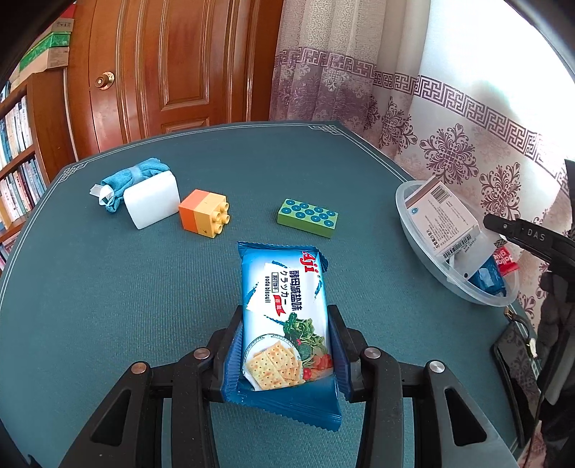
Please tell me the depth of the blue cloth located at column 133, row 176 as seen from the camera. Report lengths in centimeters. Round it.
Approximately 22 cm
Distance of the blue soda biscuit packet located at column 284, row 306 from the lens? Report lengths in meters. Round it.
Approximately 0.11 m
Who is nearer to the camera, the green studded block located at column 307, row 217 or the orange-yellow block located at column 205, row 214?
The orange-yellow block
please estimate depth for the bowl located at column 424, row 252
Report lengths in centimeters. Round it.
Approximately 19 cm
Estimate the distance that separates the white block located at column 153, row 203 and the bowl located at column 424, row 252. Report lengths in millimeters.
Approximately 281 mm
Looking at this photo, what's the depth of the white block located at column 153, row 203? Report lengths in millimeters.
Approximately 198 mm
